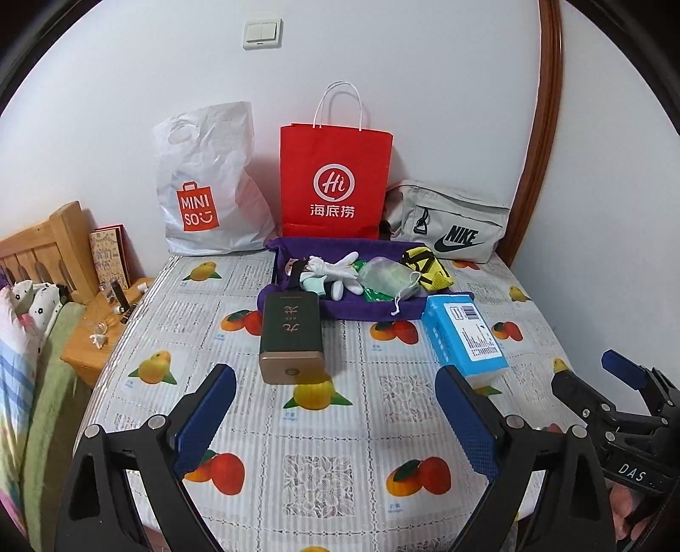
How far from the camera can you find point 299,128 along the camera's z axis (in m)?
0.433

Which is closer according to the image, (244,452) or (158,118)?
(244,452)

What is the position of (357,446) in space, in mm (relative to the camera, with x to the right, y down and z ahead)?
(26, 182, 275)

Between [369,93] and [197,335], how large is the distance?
62.9cm

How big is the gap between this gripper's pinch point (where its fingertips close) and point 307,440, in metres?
0.203

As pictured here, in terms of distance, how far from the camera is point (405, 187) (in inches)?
21.66

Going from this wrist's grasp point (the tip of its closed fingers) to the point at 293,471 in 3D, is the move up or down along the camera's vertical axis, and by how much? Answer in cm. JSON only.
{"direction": "down", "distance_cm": 16.5}

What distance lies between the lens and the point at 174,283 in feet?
1.503

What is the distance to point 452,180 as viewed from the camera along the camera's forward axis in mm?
634

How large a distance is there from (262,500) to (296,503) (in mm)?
38

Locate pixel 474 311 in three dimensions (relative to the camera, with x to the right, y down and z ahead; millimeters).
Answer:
(232, 27, 390)

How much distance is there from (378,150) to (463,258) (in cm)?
34.9

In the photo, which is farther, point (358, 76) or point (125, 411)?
point (358, 76)

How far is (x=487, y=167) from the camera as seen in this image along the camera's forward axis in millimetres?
604

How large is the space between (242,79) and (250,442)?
0.709m

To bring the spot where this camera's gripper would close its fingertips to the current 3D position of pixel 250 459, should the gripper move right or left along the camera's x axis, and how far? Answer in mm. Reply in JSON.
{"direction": "left", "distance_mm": 99}

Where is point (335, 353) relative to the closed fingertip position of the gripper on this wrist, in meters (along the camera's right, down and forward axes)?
(-0.001, 0.052, 0.252)

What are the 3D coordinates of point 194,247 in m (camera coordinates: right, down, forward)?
(-0.310, -0.105, 0.509)

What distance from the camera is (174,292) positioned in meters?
0.440

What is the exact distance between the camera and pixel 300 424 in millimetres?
290

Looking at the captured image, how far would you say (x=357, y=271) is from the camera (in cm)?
50.6

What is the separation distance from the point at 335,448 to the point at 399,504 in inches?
4.14

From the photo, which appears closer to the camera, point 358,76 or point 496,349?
point 496,349

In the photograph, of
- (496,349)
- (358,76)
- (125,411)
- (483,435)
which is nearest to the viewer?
(483,435)

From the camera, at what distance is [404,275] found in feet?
1.536

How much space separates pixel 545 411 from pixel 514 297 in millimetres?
315

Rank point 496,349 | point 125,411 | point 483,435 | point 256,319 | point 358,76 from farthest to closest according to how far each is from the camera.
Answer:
point 358,76 > point 256,319 > point 496,349 > point 125,411 > point 483,435
